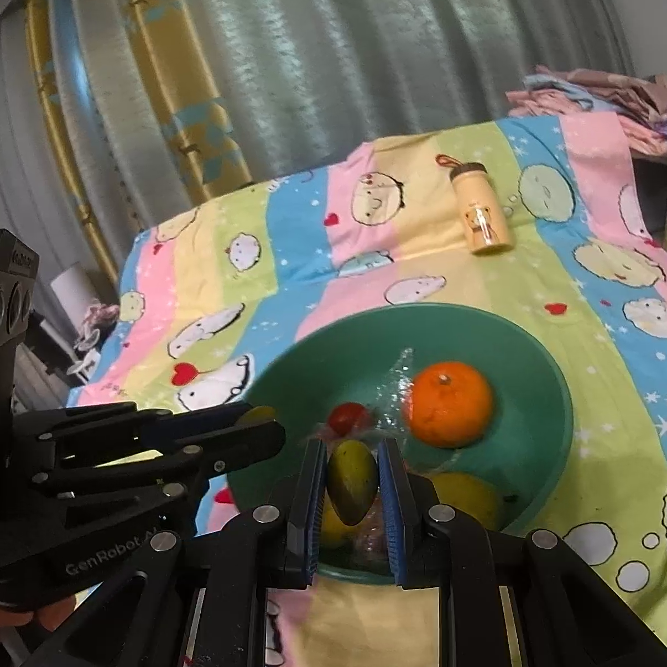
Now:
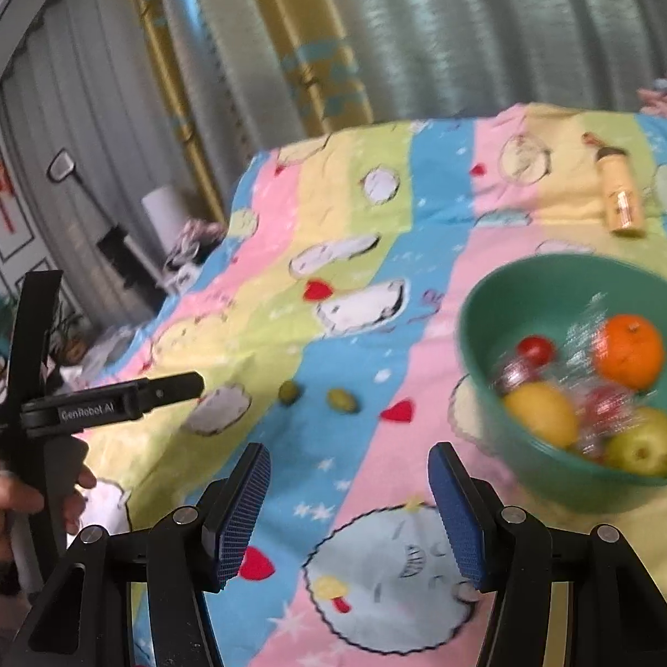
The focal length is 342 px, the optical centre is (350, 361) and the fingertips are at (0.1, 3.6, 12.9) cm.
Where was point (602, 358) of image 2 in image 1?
[409, 418]
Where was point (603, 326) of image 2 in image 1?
[410, 383]
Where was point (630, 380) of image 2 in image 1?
[442, 438]
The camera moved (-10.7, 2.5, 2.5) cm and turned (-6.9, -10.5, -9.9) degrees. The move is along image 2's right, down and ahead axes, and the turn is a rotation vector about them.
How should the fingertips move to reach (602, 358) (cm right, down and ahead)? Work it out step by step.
Match in image 1: (409, 418)
Lens distortion: too large to triangulate
Depth ~ 20.2 cm
Right of the camera ~ 18.5 cm
Down from the camera ~ -0.2 cm
From the fingertips = (right, down, depth) - fingertips = (18.5, -0.2, 20.2) - (0.1, 3.6, 12.9) = (18.4, -3.8, 7.3) cm
If I closed now, would that point be between the fingertips? no
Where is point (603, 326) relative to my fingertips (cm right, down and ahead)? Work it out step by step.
Match in image 1: (410, 383)
Lens distortion: too large to triangulate
Depth ~ 20.7 cm
Right of the camera ~ 19.3 cm
Down from the camera ~ -2.7 cm
From the fingertips = (right, down, depth) - fingertips = (19.3, -2.7, 20.7) - (0.1, 3.6, 12.9) = (19.2, -6.3, 7.8) cm
If I closed now, would that point be between the fingertips? no
